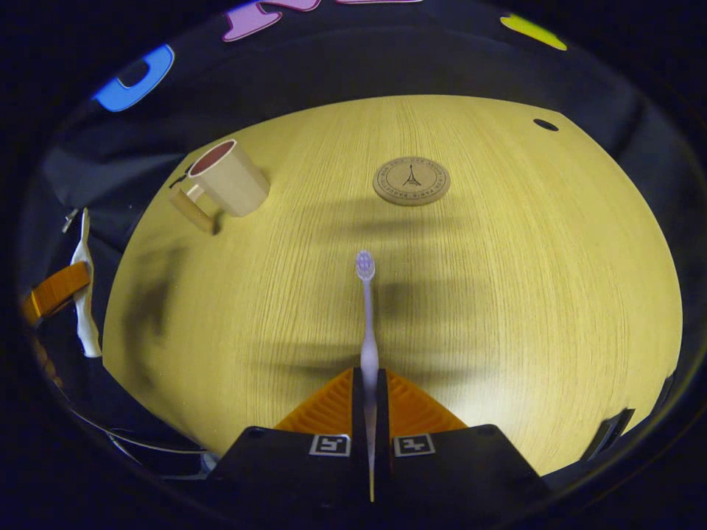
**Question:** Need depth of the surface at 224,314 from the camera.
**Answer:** 24.2 centimeters from the camera.

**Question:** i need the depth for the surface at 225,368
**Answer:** Around 21.1 centimeters.

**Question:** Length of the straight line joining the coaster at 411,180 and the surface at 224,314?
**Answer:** roughly 28.7 centimeters

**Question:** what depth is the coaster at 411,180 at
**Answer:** I'd say 26.7 centimeters.

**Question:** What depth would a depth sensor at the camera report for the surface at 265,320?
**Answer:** The camera is 22.7 centimeters from the surface at 265,320.

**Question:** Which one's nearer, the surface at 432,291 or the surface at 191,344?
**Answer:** The surface at 432,291 sits closer.

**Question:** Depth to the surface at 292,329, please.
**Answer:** The camera is 21.6 centimeters from the surface at 292,329.

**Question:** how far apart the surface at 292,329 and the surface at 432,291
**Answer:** Best guess: 13.8 centimeters.

